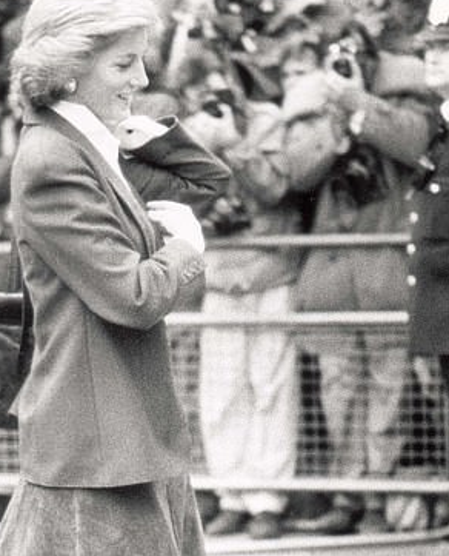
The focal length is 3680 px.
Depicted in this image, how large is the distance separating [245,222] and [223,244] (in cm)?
13

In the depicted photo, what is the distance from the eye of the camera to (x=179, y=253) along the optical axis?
747 cm

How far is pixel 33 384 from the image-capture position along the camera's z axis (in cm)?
760

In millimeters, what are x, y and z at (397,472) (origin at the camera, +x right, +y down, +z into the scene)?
(698, 782, 14861)

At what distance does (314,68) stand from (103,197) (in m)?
7.36

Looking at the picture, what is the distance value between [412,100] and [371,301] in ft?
2.66

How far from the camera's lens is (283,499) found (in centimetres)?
1501

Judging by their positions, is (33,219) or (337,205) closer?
(33,219)

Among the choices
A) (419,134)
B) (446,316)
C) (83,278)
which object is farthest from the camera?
(419,134)

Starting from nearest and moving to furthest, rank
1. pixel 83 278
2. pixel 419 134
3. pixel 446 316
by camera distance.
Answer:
pixel 83 278 → pixel 446 316 → pixel 419 134

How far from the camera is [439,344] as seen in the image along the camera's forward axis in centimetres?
1198

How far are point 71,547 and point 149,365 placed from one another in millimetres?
408

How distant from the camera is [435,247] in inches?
475

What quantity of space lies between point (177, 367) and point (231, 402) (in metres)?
0.30

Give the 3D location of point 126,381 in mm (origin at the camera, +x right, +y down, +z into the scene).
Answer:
(-199, 210, 7484)

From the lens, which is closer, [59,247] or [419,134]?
[59,247]

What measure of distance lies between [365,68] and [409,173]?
17.8 inches

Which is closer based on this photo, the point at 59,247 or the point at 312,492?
the point at 59,247

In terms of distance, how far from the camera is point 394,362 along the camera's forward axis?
14.7m

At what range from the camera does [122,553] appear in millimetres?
7506

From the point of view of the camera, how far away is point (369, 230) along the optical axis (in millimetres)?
14707

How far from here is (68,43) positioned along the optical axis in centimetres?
740

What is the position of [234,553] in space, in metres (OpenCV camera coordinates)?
(0.04, 1.09, 14.50)
